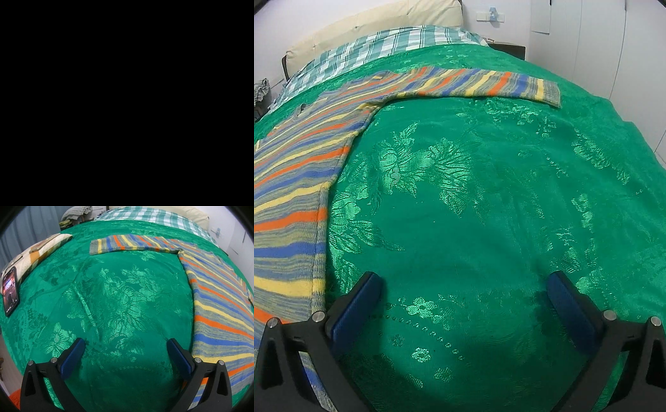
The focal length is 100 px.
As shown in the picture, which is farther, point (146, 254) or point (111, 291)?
point (146, 254)

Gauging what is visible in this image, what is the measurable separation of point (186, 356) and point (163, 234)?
44.7cm

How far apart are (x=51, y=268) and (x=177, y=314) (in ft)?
0.88

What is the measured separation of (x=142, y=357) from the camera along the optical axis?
0.09 meters

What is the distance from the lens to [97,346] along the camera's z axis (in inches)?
3.64

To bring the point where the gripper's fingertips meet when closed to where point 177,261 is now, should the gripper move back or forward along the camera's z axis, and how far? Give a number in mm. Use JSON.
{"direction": "forward", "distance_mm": 47}

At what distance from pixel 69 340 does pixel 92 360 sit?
35mm

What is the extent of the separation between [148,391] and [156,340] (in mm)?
57

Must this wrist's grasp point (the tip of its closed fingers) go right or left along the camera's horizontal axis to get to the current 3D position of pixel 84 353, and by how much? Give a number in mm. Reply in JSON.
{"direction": "left", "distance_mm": 43}

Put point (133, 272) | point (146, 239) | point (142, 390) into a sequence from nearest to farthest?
point (142, 390), point (133, 272), point (146, 239)

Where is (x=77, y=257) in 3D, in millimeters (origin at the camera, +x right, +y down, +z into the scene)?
(-110, -123, 183)

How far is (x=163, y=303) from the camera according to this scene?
12.0cm

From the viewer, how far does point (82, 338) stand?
3.75 inches

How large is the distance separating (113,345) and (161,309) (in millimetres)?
71

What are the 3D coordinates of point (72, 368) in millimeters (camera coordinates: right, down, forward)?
(-47, 51, 66)

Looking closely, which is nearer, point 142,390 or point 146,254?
point 142,390

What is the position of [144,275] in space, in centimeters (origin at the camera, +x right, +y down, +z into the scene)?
(2.9, -5.6, 14.5)

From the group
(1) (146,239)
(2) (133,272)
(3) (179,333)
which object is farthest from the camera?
(1) (146,239)

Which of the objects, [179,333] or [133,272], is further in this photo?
[133,272]

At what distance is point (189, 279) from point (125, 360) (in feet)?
0.55

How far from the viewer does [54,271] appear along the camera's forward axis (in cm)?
15.8

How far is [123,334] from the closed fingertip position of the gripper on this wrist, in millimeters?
32

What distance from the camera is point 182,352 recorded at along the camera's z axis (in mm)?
72

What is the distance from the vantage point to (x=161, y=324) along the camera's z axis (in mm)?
106

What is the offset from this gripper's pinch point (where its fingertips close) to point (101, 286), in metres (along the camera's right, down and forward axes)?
(-0.034, -0.070, 0.001)

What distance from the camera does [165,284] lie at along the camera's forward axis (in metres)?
0.14

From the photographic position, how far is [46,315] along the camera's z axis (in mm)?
106
